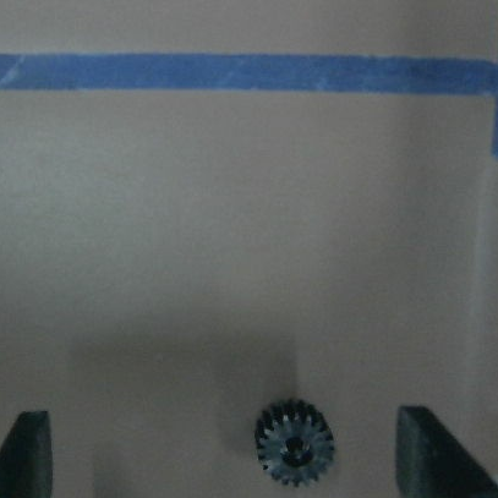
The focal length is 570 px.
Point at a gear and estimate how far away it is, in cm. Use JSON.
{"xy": [293, 436], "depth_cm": 16.4}
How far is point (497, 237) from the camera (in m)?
0.160
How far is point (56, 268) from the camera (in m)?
0.168
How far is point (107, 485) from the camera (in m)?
0.175
